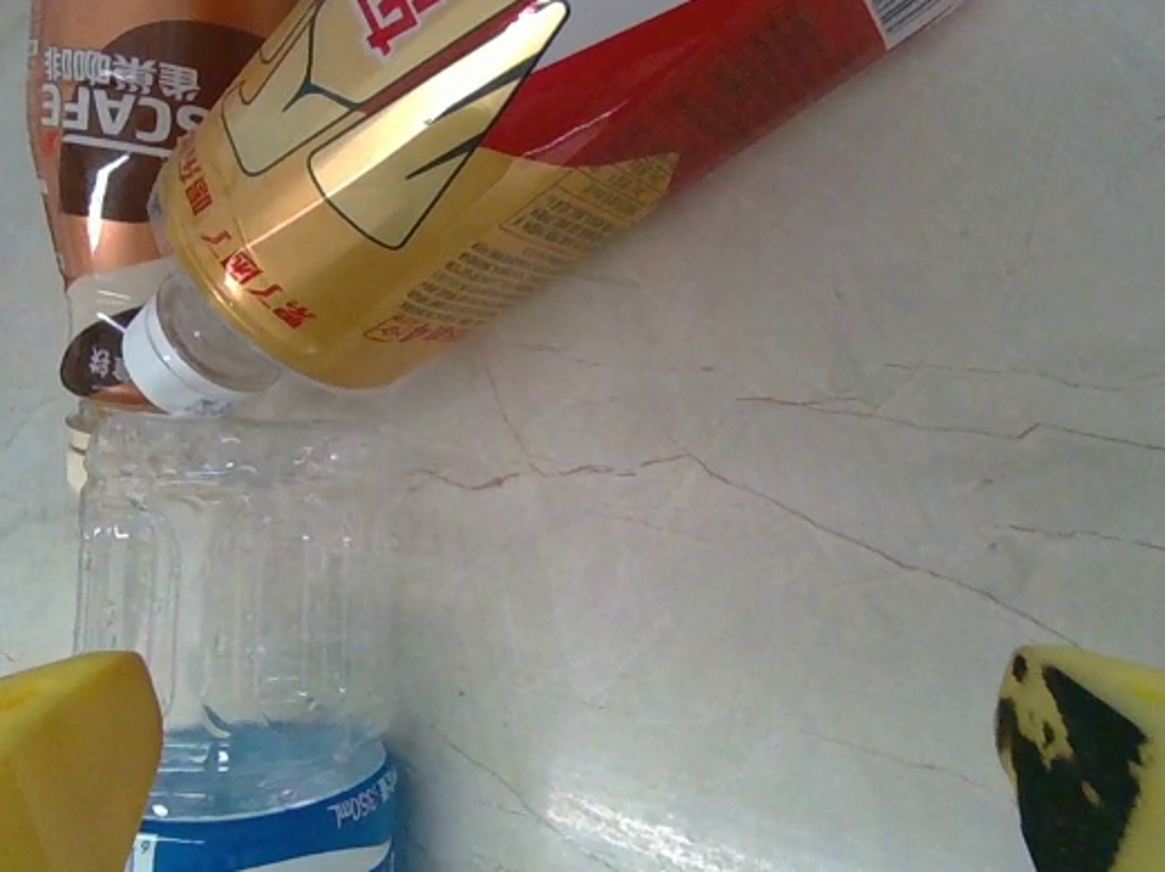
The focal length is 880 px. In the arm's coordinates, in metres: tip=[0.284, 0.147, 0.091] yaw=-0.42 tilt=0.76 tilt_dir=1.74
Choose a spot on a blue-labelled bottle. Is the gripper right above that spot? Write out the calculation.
Blue-labelled bottle: at (249, 676)
Going straight down, the gripper lands at: (779, 611)
Gap right in the picture ≈ -0.091 m
Gap up in the picture ≈ -0.012 m
Picture right, in the arm's axes = (cos(yaw), sin(yaw)) = (cos(-0.42), sin(-0.42)) = (0.913, -0.408)
Picture up, in the arm's axes = (-sin(yaw), cos(yaw)) = (0.408, 0.913)
Move = gap right × picture right + gap up × picture up = -0.091 × (0.913, -0.408) + (-0.012) × (0.408, 0.913) = (-0.088, 0.026) m
Target = tip + move = (0.284, 0.147) + (-0.088, 0.026) = (0.196, 0.173) m
Distance to move = √((-0.088)² + 0.026²) = 0.092 m
Lined up (within 0.02 m)? 0.092 ≥ 0.02, so no
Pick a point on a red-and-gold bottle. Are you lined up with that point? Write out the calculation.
Red-and-gold bottle: at (508, 74)
Going straight down, the gripper lands at: (779, 611)
Gap right in the picture ≈ -0.018 m
Gap up in the picture ≈ 0.082 m
Picture right, in the arm's axes = (cos(yaw), sin(yaw)) = (cos(-0.42), sin(-0.42)) = (0.913, -0.408)
Picture up, in the arm's axes = (-sin(yaw), cos(yaw)) = (0.408, 0.913)
Move = gap right × picture right + gap up × picture up = -0.018 × (0.913, -0.408) + 0.082 × (0.408, 0.913) = (0.017, 0.082) m
Target = tip + move = (0.284, 0.147) + (0.017, 0.082) = (0.301, 0.229) m
Distance to move = √(0.017² + 0.082²) = 0.084 m
Lined up (within 0.02 m)? 0.084 ≥ 0.02, so no
